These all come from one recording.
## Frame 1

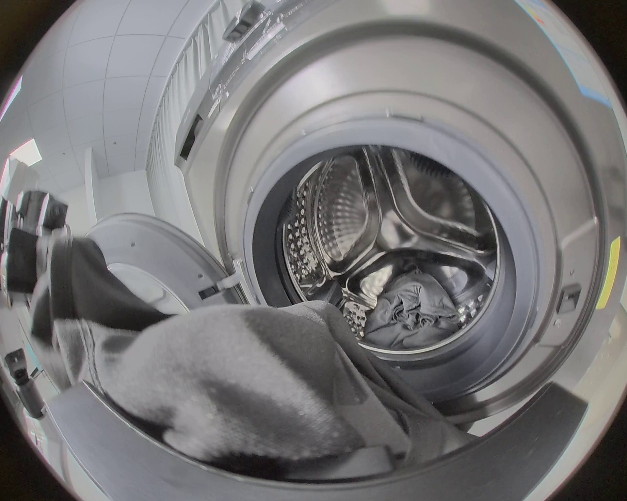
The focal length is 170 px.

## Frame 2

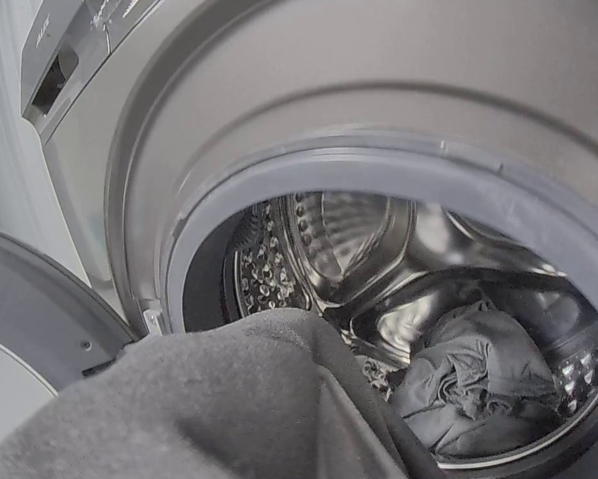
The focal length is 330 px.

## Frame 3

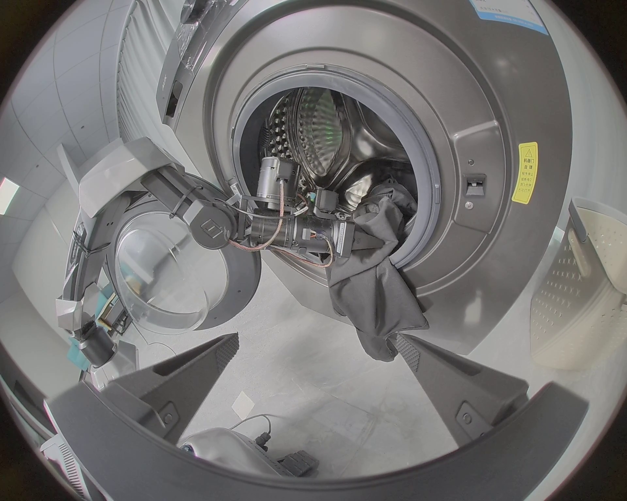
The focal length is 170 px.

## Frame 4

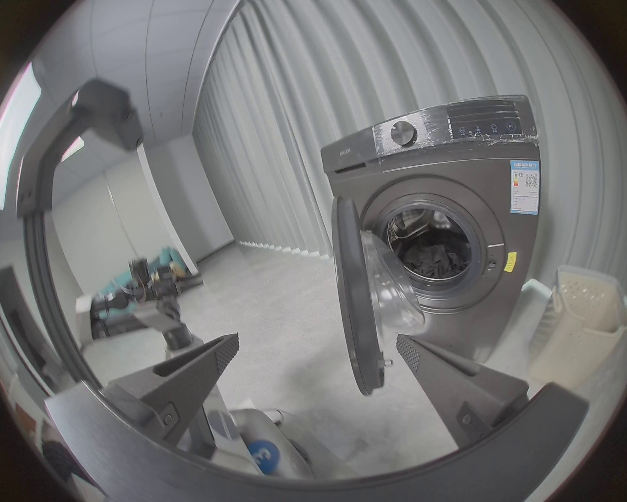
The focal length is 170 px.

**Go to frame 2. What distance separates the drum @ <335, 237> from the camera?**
About 50.5 cm.

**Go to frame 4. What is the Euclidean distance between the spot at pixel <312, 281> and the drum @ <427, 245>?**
The distance is about 97.9 cm.

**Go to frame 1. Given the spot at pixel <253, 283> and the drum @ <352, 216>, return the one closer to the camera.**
Pretty sure it's the spot at pixel <253, 283>.

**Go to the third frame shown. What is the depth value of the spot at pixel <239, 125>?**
19.5 cm from the camera.

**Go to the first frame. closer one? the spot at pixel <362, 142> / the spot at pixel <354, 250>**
The nearer one is the spot at pixel <362, 142>.

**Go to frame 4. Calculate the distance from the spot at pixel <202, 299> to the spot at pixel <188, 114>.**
About 334.3 cm apart.

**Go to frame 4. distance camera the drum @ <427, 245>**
I'd estimate 63.5 cm.

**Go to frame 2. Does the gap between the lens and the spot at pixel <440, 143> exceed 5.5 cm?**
Yes.

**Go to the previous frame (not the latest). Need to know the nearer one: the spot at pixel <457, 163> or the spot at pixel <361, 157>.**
Going with the spot at pixel <457, 163>.

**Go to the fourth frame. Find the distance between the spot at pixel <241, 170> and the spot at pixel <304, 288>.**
Roughly 173.9 cm.

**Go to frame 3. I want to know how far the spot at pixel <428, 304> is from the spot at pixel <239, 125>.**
Estimated: 41.4 cm.

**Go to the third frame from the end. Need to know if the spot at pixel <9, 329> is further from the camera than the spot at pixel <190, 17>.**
Yes.

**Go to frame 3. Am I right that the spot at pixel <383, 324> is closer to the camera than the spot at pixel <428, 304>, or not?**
No.

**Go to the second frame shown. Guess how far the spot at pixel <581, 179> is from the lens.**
Estimated at 8.8 cm.

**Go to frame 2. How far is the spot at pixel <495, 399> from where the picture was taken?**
Close to 28.6 cm.

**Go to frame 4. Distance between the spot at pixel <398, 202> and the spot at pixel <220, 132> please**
My estimate is 271.0 cm.

